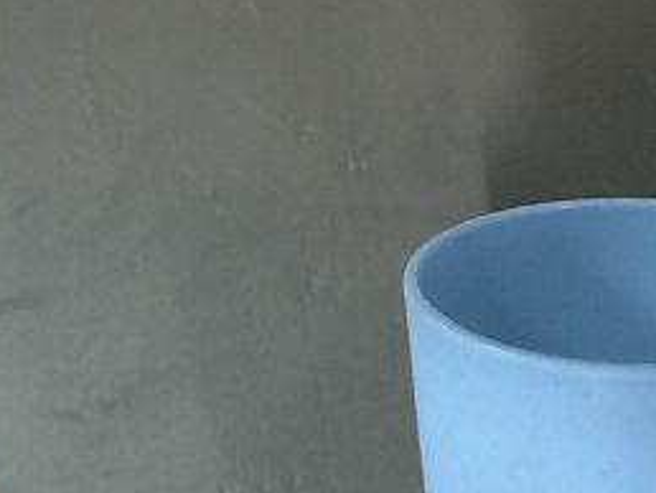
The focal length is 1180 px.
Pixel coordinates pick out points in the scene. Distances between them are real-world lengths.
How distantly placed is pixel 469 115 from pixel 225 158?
0.163 ft

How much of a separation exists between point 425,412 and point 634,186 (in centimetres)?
7.0

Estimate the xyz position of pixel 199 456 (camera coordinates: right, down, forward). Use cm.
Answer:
(-2.6, 4.3, 25.7)

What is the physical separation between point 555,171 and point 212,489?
0.098 meters

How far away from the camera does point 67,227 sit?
0.810ft

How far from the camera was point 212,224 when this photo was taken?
0.245 meters

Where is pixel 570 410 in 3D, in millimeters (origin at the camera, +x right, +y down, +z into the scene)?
(35, 24, 172)

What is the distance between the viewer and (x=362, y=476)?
0.255 meters

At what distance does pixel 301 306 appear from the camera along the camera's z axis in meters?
0.247

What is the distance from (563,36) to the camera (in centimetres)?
22.9

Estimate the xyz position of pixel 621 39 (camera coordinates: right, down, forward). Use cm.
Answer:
(5.8, -4.1, 22.9)

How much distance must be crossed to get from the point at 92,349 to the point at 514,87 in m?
0.102

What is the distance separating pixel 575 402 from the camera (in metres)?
0.171

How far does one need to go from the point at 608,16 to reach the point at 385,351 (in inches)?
3.26

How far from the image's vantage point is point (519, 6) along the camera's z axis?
0.229m

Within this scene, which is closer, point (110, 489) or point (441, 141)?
point (441, 141)

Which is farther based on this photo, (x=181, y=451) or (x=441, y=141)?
(x=181, y=451)

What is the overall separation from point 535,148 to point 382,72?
34mm

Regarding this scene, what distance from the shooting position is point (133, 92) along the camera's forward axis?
0.784 ft

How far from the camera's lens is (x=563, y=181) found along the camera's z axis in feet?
0.777
